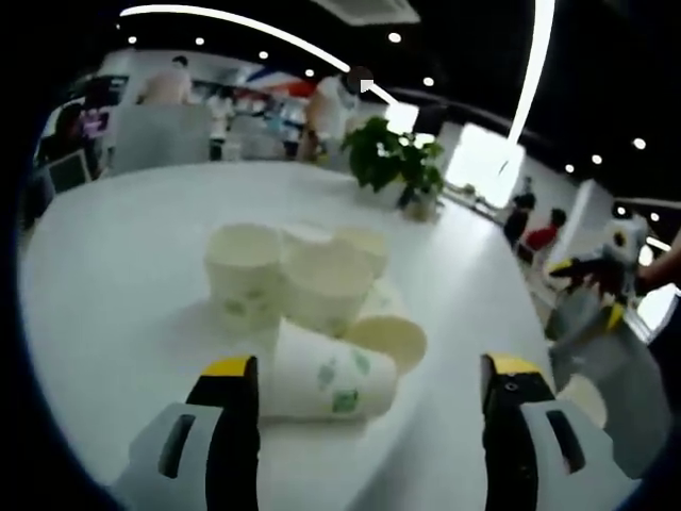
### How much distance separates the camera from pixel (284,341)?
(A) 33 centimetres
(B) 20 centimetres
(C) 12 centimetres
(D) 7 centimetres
C

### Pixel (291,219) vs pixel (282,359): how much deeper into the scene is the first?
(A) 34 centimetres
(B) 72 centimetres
A

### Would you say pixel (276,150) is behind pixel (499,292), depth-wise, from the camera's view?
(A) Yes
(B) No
A

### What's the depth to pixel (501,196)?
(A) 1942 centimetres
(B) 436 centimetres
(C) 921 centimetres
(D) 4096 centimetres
B

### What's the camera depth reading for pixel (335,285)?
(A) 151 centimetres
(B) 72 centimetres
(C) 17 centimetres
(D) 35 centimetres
C

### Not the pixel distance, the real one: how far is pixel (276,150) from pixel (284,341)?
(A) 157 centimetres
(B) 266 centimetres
B

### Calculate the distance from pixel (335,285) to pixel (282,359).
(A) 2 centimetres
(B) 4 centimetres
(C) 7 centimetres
C

